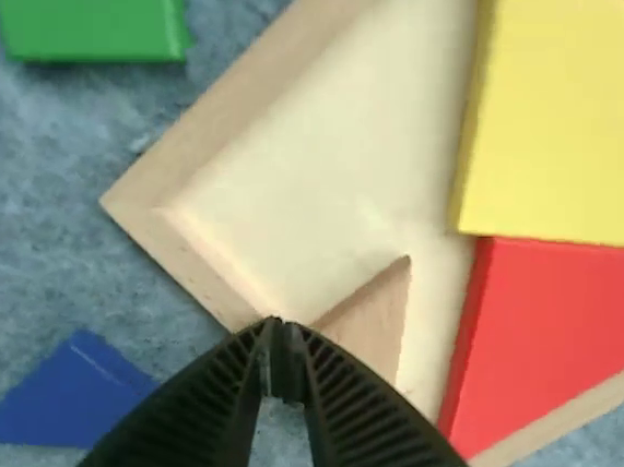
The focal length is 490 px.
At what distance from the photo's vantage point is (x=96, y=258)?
12.1 centimetres

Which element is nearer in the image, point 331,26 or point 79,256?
point 331,26

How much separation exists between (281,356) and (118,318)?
4.6 cm

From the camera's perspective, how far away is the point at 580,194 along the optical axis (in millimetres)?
104

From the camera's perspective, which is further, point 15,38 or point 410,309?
point 410,309

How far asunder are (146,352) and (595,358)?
112 mm

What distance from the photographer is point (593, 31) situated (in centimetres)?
9.3

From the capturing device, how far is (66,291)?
12.4 centimetres

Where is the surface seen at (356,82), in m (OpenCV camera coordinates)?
(0.009, -0.032, 0.103)

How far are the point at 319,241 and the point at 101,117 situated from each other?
0.182ft

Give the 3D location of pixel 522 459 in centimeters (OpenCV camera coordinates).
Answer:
(6.1, 6.5, 14.1)

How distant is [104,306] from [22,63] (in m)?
0.06

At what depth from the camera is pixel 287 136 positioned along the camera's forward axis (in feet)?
0.35

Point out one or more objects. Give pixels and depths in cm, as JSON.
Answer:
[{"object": "yellow triangle", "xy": [565, 109], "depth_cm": 9.8}]

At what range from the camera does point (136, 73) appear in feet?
0.34

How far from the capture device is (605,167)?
0.335 ft

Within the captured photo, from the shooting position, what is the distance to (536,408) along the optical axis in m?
0.12

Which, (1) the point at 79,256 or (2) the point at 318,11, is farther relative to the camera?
(1) the point at 79,256
